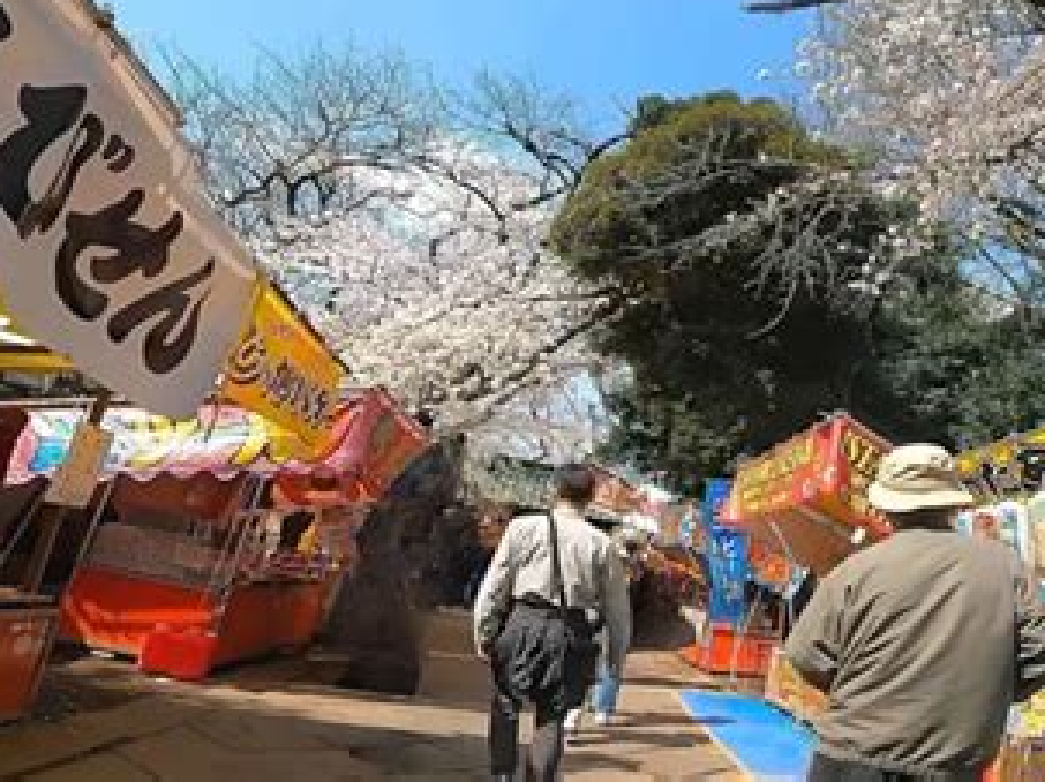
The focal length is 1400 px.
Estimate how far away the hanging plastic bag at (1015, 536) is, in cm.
789.8
